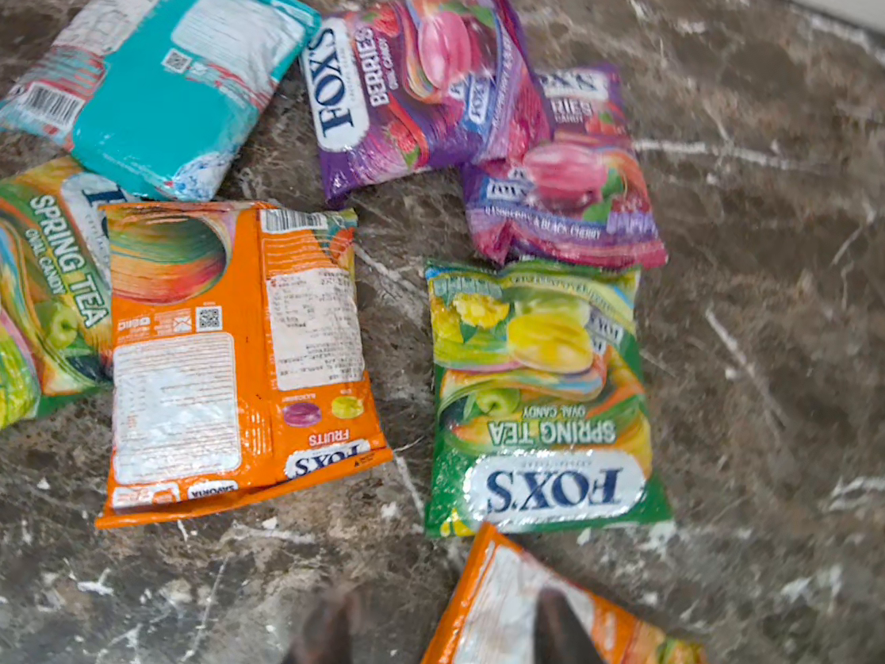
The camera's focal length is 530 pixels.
How far in the gripper's pointing direction does the green packet near (545, 444) lie beyond the fingertips (centimeters)? Roughly is fine.

It's 16 cm.

What horizontal-and-vertical displacement aligns the gripper with the teal packet near (149, 90) (centimeters)? Roughly is fine.

Slide 16 cm to the left and 6 cm up.

Which way, and how far, should the hand shift sideways to be centered on the orange packet near (244, 397) (centimeters)? Roughly is fine.

It's 9 cm to the left.

